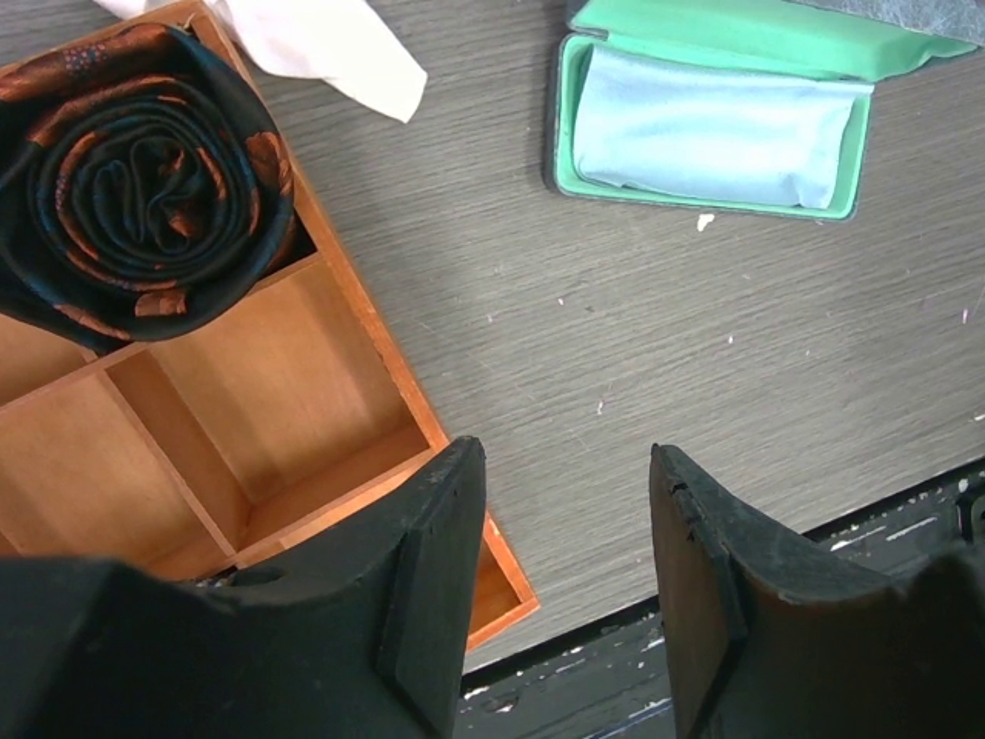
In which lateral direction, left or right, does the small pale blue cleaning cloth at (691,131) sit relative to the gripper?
Right
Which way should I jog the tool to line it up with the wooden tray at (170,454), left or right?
Left
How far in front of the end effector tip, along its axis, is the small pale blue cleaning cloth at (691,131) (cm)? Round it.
20 centimeters
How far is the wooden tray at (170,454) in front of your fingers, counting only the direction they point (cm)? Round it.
5 centimeters
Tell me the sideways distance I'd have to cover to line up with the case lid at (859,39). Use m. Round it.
0.12 meters to the right
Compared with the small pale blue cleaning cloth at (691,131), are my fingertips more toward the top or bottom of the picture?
Bottom
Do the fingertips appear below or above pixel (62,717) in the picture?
Above
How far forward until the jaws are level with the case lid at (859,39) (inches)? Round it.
8 inches
